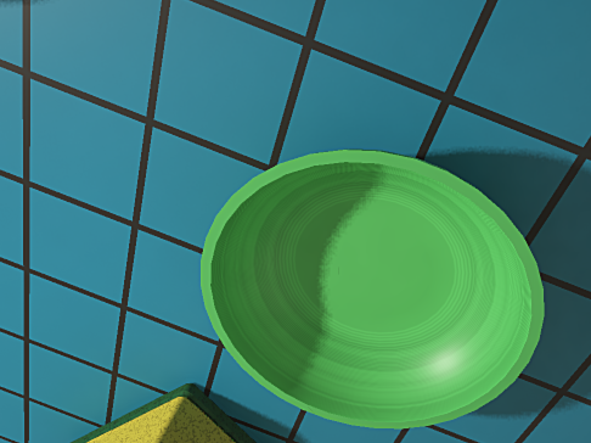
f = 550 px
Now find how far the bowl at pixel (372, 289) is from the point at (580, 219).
2.5 in
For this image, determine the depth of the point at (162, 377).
8.7 in
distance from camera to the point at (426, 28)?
5.2 in
